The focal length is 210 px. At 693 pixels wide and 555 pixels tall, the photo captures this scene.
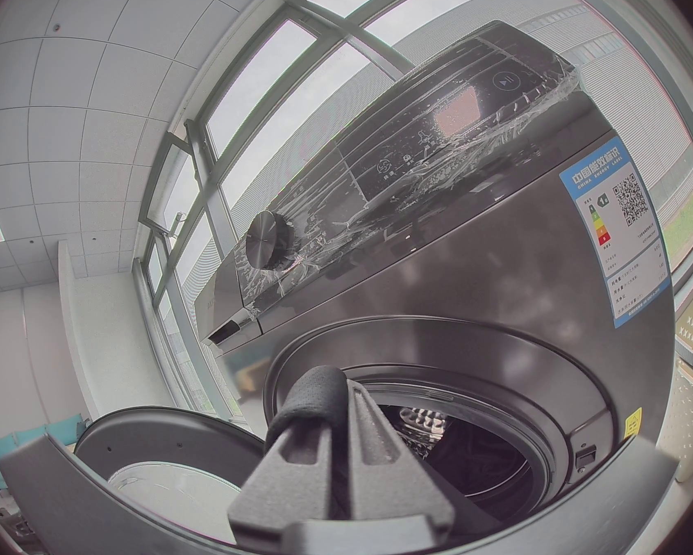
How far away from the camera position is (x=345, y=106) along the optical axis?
3.029 ft

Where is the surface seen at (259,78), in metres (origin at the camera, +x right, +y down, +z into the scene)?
(-0.638, -1.498, 1.140)

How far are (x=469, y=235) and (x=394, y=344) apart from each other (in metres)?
0.101

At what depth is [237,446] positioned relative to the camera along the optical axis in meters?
0.242

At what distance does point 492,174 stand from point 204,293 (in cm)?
41.0

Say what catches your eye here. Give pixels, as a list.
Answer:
- tiled ceiling [46, 78]

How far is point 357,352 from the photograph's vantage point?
191 millimetres

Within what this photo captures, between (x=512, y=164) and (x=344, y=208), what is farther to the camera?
(x=344, y=208)

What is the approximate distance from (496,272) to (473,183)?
57 mm

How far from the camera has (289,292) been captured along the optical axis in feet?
0.668

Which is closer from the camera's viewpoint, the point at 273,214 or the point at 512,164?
the point at 512,164

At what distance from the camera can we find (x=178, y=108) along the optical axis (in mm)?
1289

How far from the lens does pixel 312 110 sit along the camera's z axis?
1.015m

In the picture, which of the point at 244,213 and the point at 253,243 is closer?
the point at 253,243

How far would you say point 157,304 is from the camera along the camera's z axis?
2766 mm

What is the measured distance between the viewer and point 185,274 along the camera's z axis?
6.672ft

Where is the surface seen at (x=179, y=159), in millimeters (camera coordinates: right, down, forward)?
(-1775, -1255, 1687)

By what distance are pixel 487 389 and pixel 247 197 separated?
5.264 ft
